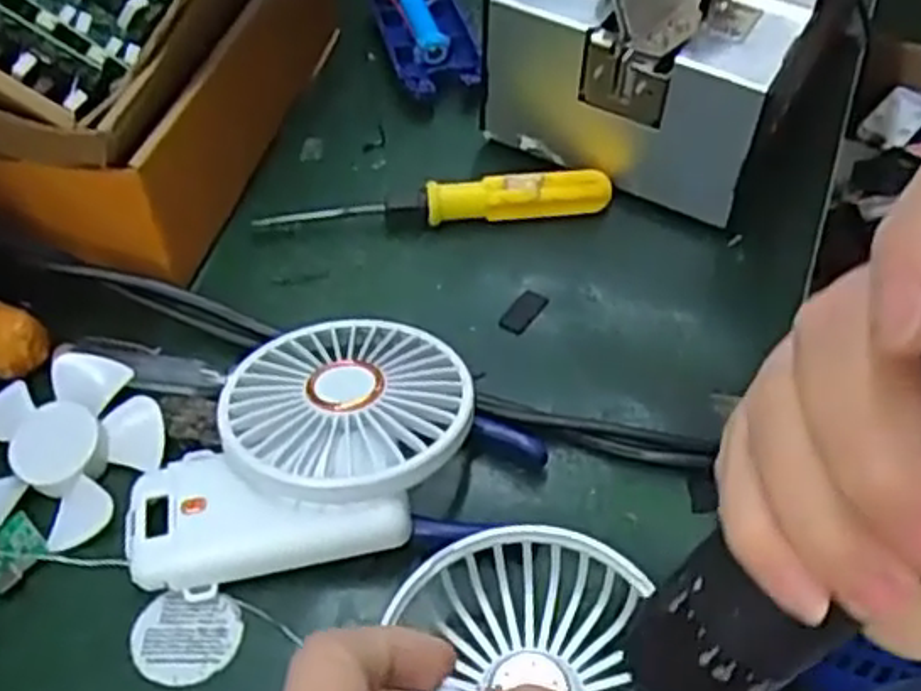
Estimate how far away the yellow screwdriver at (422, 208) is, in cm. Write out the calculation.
Edges: (255, 219), (613, 194)
Actual span parallel to the image plane ≈ 16.0 cm
Span in pixels = sqrt((613 - 255)^2 + (219 - 194)^2) = 359 px
Focal length ≈ 990 px
Distance from the camera = focal length * actual span / span in pixels = 990 * 16.0 / 359 = 44.1 cm
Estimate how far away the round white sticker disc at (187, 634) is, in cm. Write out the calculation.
Edges: (129, 638), (242, 638)
Actual span parallel to the image plane ≈ 3.6 cm
Span in pixels = 242 - 129 = 113 px
Distance from the camera = focal length * actual span / span in pixels = 990 * 3.6 / 113 = 31.5 cm
